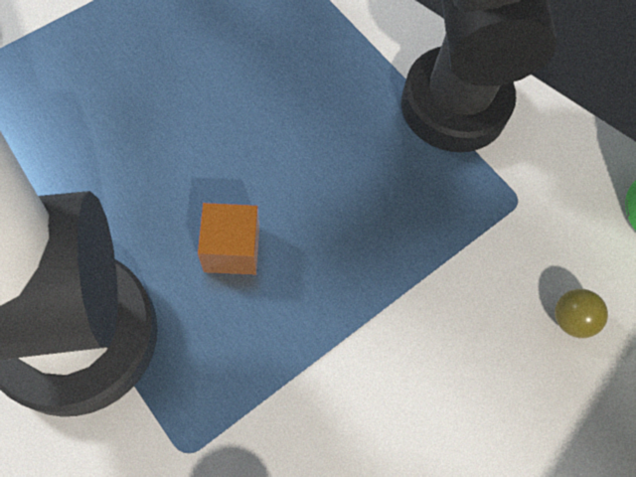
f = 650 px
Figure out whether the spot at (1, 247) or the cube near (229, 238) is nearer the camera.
The spot at (1, 247)
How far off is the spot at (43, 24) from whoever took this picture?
26.7 in
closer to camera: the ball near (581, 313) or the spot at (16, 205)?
The spot at (16, 205)
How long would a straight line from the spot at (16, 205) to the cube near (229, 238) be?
8.9 in
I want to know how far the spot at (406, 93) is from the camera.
24.8 in
